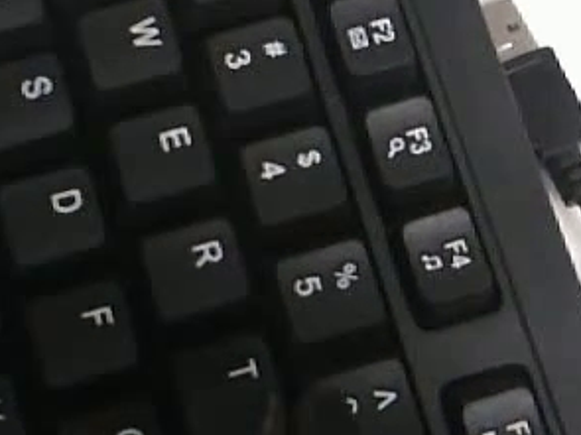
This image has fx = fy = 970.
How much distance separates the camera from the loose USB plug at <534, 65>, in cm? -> 17.5
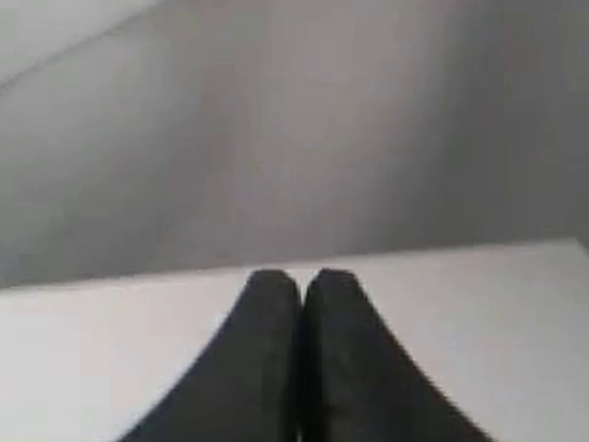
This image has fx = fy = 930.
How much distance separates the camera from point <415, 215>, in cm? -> 94.3
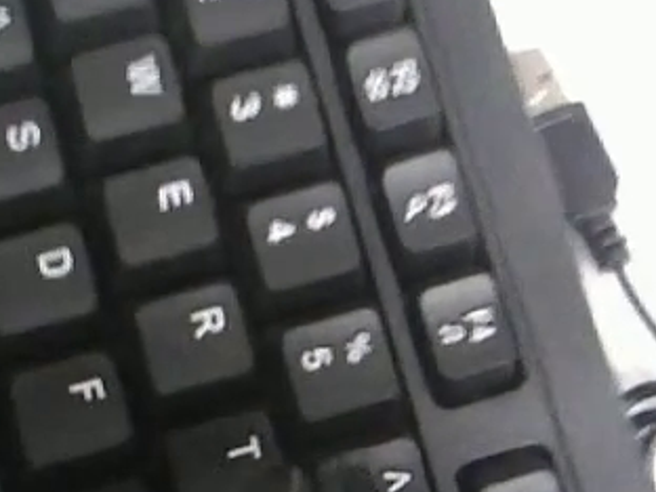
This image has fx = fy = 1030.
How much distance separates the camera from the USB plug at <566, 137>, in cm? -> 17.2
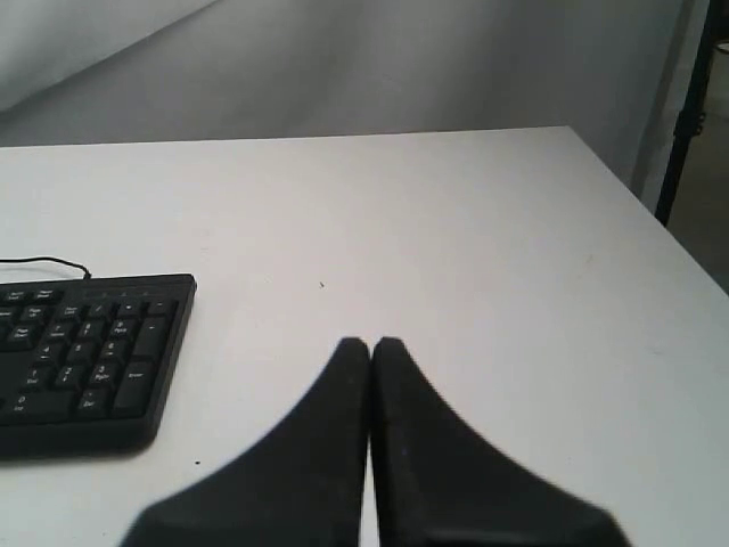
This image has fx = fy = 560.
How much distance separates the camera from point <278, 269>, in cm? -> 44.7
